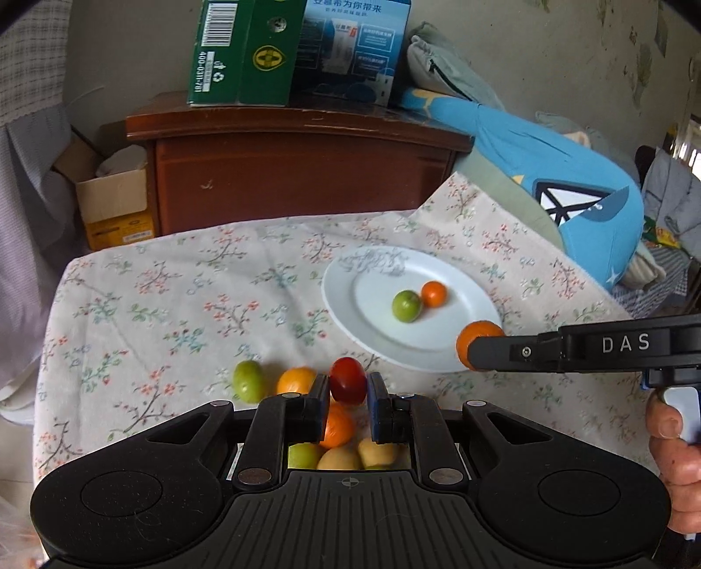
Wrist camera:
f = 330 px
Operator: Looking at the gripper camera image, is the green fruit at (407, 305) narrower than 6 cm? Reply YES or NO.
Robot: YES
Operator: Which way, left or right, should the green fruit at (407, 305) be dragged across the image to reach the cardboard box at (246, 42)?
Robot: left
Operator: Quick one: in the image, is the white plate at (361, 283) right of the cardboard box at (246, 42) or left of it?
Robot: right
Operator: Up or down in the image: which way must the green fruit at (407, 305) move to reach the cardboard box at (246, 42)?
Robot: up
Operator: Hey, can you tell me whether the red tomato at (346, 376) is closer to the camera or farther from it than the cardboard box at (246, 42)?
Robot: closer
